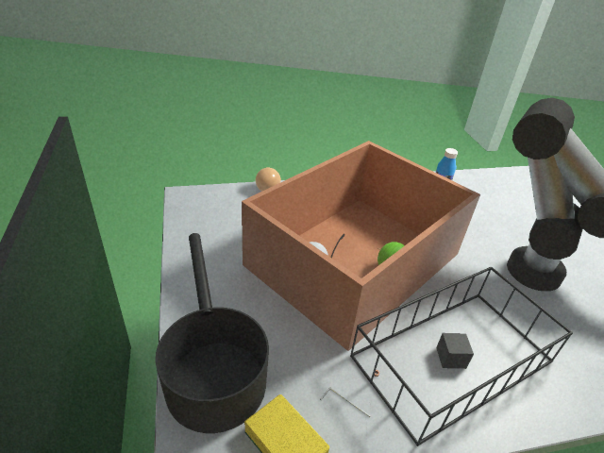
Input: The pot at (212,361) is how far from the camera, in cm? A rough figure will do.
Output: Approx. 77 centimetres
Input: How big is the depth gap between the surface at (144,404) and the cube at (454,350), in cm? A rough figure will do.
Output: Approx. 62 centimetres
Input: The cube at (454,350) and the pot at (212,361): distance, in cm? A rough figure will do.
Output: Approx. 42 centimetres
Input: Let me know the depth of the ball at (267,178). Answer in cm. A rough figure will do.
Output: Approx. 114 centimetres
